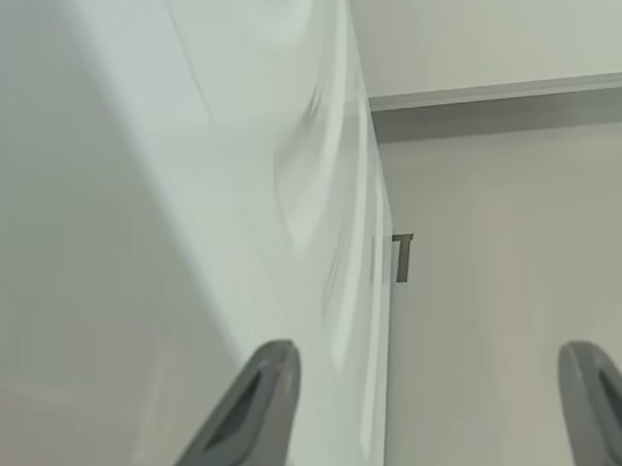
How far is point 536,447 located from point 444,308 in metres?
0.19

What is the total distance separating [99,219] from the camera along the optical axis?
8.31 inches

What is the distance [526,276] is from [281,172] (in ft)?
1.35

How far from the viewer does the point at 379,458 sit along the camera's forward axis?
494 millimetres

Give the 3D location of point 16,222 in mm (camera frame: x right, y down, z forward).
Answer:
(-88, -2, 214)

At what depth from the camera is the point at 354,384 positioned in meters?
0.44

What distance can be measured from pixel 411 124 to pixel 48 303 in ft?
2.61

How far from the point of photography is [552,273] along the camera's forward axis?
2.180 ft

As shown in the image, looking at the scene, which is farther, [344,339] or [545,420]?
[545,420]

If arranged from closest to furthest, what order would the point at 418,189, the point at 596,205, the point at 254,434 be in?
1. the point at 254,434
2. the point at 596,205
3. the point at 418,189

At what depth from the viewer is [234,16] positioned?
298 millimetres

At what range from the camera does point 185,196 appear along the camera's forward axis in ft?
0.71

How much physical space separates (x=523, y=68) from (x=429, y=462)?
1.655ft

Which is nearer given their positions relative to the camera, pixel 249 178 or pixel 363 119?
pixel 249 178

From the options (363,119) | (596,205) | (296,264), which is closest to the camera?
(296,264)

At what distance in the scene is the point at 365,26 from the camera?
80.8 centimetres

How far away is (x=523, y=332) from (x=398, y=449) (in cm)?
17.4

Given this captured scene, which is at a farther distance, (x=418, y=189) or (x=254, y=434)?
(x=418, y=189)

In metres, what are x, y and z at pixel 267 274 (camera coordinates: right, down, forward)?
(-0.019, 0.017, 0.285)

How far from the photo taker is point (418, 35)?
804 millimetres

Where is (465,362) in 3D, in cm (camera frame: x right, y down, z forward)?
(14.0, 11.7, 59.4)

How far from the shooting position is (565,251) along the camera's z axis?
2.254 feet

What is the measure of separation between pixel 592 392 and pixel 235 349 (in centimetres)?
16.9
